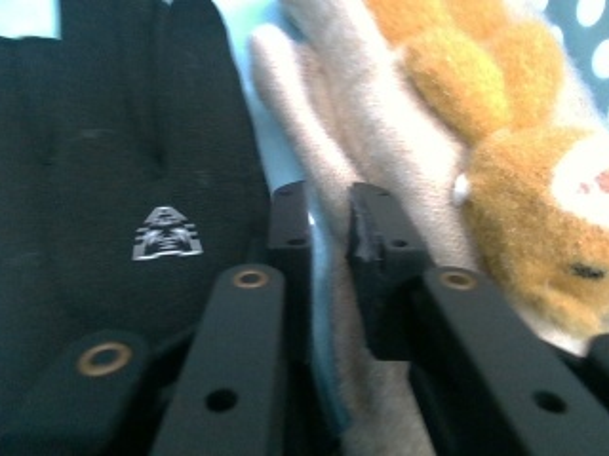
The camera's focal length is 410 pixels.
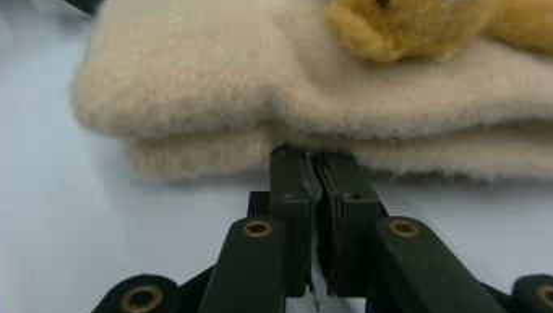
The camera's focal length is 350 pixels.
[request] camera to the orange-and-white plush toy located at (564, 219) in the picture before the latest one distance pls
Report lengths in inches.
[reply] about 2.6 inches
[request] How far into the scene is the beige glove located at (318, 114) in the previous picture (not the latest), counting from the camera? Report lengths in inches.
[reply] about 4.1 inches
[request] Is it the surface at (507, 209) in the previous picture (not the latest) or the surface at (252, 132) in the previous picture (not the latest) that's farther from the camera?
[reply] the surface at (252, 132) in the previous picture (not the latest)
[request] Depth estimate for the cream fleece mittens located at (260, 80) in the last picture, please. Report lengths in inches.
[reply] about 3.0 inches
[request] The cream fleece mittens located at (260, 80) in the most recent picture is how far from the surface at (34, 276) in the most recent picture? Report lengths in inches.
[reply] about 3.8 inches
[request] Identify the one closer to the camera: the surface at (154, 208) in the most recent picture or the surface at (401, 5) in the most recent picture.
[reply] the surface at (401, 5) in the most recent picture
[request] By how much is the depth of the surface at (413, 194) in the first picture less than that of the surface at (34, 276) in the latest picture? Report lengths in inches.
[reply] 1.0 inches
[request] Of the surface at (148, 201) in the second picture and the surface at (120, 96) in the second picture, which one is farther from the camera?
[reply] the surface at (148, 201) in the second picture
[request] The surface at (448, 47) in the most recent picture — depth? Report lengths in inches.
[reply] about 2.8 inches
